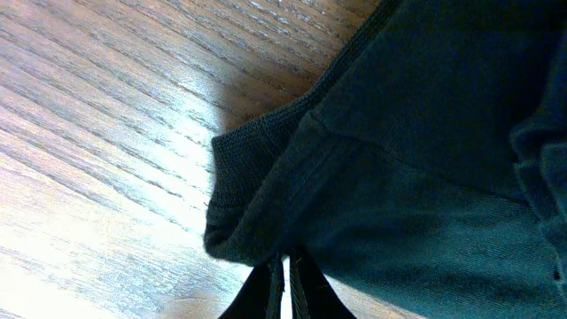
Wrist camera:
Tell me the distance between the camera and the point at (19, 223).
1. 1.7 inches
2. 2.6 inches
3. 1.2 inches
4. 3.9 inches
4
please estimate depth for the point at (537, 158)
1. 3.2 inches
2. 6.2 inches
1
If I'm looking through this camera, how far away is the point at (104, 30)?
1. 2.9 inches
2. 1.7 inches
1
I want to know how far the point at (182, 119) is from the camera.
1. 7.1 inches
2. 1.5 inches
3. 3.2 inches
3
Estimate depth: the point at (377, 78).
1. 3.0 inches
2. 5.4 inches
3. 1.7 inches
1
